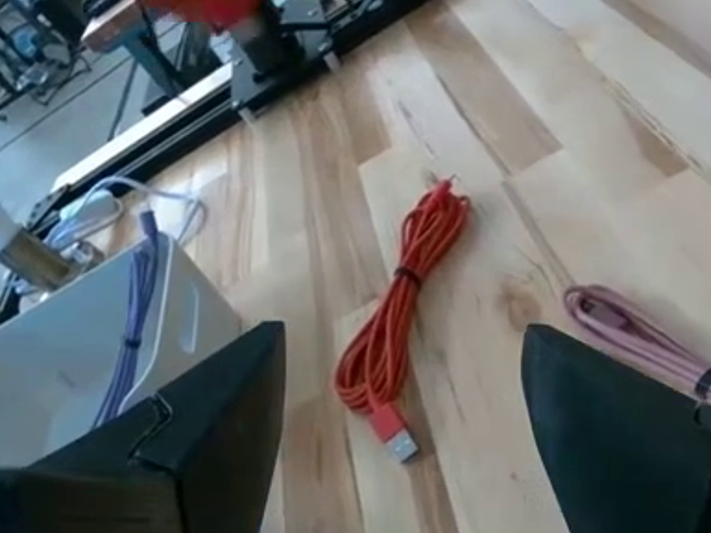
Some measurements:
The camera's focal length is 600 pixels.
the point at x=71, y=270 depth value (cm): 60.7
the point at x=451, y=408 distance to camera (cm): 29.9
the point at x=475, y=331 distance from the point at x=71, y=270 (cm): 45.6
